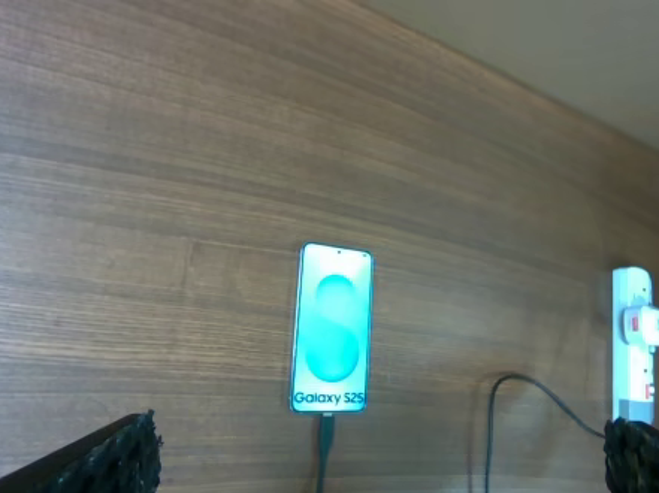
**Question:** Hey, how wide's the phone seen at (333, 304), in cm? Answer in a sentence.
**Answer:** That'd be about 7.0 cm.

**Question:** I need the length of the phone seen at (333, 304). (in cm) Answer in a sentence.
**Answer:** I make the phone seen at (333, 304) about 14.4 cm.

**Question:** At what distance from the camera does the phone seen at (333, 304) appear, in cm? Tell me briefly.
**Answer:** 43.3 cm.

